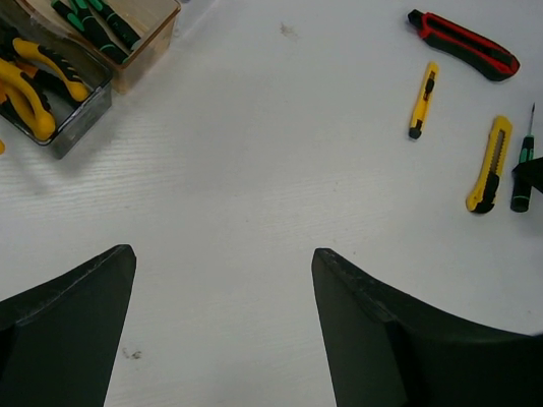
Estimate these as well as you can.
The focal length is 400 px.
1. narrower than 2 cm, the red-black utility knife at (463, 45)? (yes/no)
No
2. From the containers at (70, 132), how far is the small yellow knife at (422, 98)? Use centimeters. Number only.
37
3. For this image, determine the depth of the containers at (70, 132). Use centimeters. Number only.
32
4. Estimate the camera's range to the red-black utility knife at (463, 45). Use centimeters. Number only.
46
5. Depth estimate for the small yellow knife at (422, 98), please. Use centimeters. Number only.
45
